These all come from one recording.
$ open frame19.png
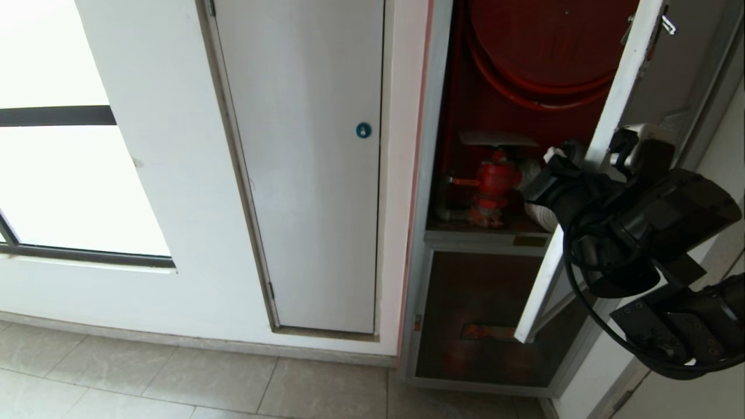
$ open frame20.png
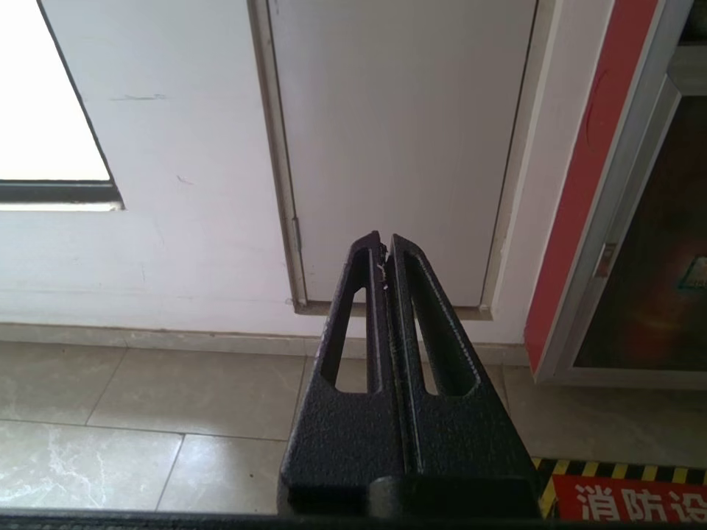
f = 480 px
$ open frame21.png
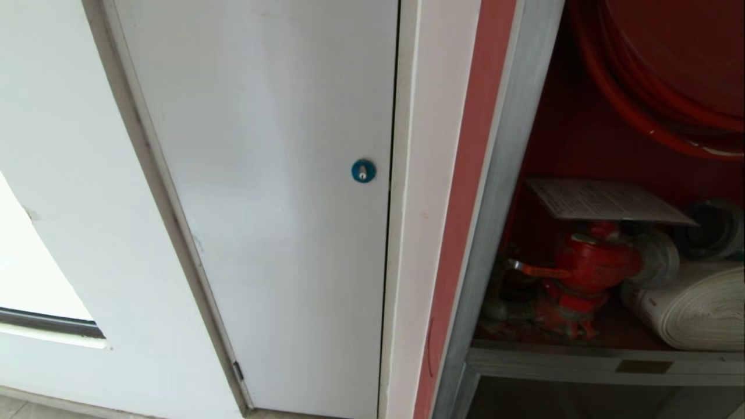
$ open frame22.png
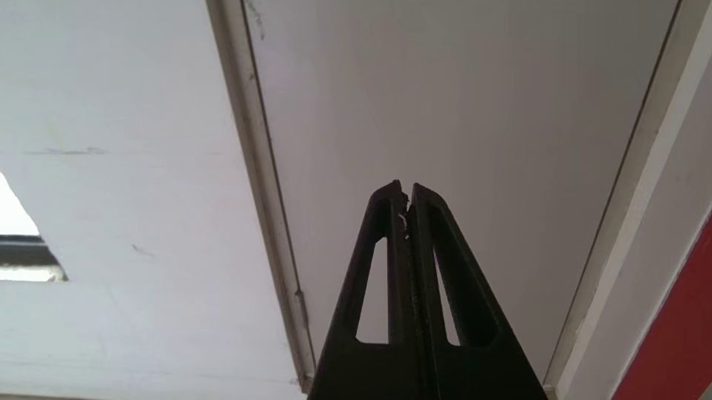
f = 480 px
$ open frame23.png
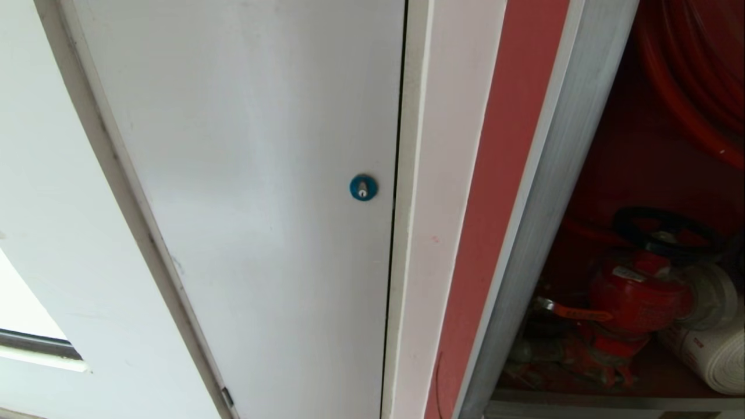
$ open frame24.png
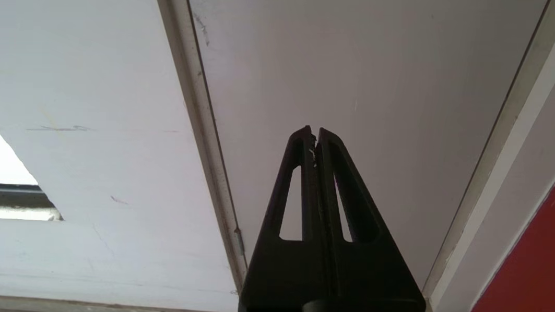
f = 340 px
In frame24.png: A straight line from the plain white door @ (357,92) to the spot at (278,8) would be 19.1 centimetres long.
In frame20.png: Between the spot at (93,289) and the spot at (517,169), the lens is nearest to the spot at (517,169).
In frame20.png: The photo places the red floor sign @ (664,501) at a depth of 116.0 centimetres.
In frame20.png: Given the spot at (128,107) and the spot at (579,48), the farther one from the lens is the spot at (128,107).
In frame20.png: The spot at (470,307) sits 140.8 centimetres from the camera.
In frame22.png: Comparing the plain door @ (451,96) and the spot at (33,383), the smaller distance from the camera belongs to the plain door @ (451,96).
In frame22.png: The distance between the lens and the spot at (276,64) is 64.7 centimetres.
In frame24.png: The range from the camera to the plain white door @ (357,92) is 57.8 centimetres.
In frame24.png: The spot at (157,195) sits 76.4 centimetres from the camera.
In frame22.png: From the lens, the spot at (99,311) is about 98.0 centimetres away.
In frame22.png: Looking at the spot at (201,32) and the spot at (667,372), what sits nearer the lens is the spot at (201,32).
